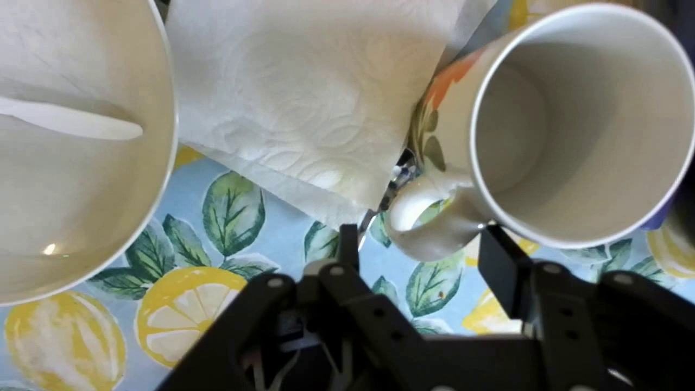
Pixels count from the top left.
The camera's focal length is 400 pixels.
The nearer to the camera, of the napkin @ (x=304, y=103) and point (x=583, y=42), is point (x=583, y=42).
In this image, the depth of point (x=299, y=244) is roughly ten inches.
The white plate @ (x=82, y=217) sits nine inches from the camera.
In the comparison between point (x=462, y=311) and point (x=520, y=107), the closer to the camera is point (x=520, y=107).
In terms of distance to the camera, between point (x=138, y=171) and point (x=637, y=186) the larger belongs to point (x=138, y=171).
